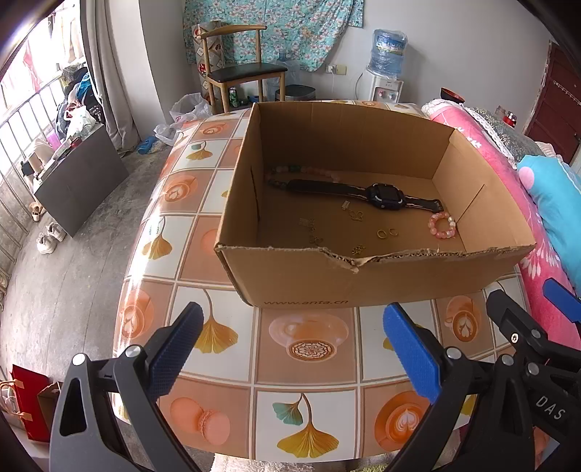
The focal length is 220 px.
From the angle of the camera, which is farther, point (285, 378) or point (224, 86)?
point (224, 86)

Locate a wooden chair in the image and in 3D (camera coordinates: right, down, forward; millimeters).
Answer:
(239, 69), at (-301, -1039, 1006)

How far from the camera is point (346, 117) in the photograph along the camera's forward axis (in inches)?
10.25

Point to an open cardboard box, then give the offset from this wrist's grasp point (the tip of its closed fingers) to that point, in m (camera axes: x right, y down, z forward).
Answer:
[308, 280], offset (0.013, -0.010, 0.023)

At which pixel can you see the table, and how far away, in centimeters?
[308,367], 18.7 centimeters

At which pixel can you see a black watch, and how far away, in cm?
(381, 194), 28.8 cm

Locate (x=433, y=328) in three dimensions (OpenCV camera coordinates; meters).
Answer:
(0.160, 0.094, 0.200)

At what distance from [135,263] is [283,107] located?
0.283m

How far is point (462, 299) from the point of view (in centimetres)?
21.6

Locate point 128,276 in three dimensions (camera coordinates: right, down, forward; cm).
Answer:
(-21.6, 4.3, 23.8)

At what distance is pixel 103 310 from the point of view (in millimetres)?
657

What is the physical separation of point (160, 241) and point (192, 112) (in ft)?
4.569

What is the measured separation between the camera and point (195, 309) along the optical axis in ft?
0.322

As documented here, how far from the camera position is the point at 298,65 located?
1.379 meters

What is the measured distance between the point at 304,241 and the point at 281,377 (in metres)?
0.154

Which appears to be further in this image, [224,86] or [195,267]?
[224,86]

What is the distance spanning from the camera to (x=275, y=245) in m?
0.261

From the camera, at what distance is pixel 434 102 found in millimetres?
560

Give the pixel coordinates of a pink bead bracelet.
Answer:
(442, 225)

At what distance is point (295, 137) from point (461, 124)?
571 millimetres

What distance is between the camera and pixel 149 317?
20.6 centimetres

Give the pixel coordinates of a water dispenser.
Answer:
(386,69)

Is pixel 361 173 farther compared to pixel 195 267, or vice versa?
pixel 361 173
